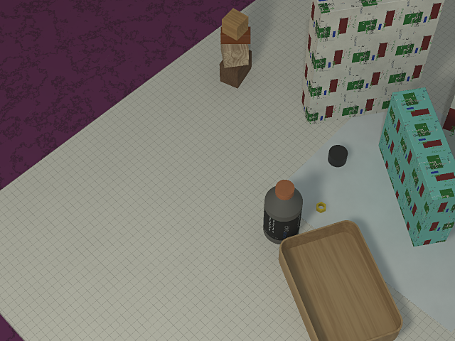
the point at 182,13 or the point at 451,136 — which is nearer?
the point at 451,136

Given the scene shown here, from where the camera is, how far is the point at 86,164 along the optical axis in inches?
56.38

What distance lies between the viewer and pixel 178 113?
4.889ft

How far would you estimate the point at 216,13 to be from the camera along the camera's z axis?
8.122 feet

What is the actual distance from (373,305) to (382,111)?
39.0 centimetres

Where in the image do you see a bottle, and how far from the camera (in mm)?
[282,212], 1257 mm

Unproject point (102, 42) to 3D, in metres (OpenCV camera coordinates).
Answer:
(-0.382, -0.388, 2.416)

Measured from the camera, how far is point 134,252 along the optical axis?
1337 mm

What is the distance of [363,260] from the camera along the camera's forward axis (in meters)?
1.32

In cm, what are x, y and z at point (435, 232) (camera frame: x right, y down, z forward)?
(34.1, 10.2, 130.2)

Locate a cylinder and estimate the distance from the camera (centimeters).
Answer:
(338, 155), 140.8 centimeters

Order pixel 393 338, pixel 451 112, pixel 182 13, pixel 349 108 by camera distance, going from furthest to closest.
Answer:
1. pixel 182 13
2. pixel 349 108
3. pixel 451 112
4. pixel 393 338

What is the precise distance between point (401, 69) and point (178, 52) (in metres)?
1.12

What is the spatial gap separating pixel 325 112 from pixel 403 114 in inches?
7.64

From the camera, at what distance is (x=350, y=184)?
1.40 m

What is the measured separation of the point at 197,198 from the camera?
1391 mm

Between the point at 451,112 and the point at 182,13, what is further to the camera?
the point at 182,13

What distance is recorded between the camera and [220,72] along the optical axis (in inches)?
59.28

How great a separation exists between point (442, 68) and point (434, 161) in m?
0.37
